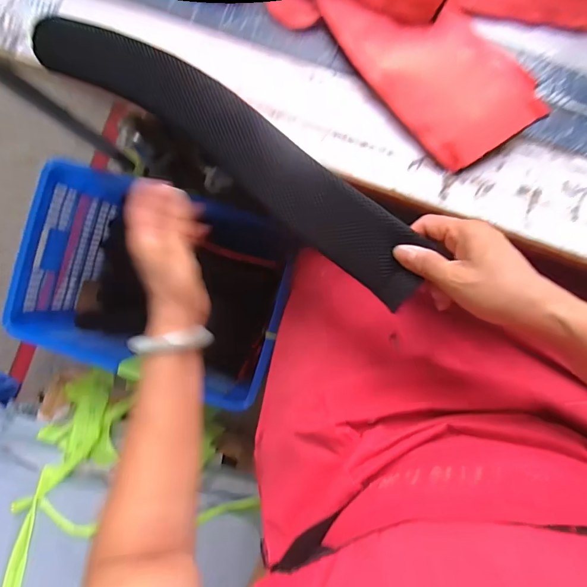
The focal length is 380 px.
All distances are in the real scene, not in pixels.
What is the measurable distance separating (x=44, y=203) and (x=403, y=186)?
831 mm

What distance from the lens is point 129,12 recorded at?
0.392m

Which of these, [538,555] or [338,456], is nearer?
[538,555]

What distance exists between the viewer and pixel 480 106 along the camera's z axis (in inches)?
13.59

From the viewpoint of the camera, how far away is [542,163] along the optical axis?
1.180 ft

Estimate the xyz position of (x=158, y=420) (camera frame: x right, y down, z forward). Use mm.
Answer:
(-120, 113, 341)

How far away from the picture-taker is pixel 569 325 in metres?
0.270

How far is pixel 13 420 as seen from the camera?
0.979 m

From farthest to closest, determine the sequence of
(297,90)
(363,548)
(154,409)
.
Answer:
(297,90) → (154,409) → (363,548)

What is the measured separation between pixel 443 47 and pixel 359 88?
0.080 metres

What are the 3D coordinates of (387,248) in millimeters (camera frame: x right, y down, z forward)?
(83, -40, 339)

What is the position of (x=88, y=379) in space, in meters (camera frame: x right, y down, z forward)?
(-0.544, 0.228, 1.019)

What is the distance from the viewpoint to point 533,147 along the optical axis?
361 millimetres

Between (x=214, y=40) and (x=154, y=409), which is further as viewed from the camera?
(x=214, y=40)

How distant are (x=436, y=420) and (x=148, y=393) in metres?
0.263

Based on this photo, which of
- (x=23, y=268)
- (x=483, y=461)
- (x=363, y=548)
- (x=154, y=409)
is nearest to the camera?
(x=363, y=548)

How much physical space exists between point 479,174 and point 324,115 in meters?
0.159

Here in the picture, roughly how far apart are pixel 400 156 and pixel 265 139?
5.14 inches

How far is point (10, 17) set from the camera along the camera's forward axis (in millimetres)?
399

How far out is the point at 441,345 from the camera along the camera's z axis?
43.7cm

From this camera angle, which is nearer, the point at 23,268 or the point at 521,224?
the point at 521,224

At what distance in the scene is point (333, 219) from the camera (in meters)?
0.345

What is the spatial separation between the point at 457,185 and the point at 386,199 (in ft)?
0.218
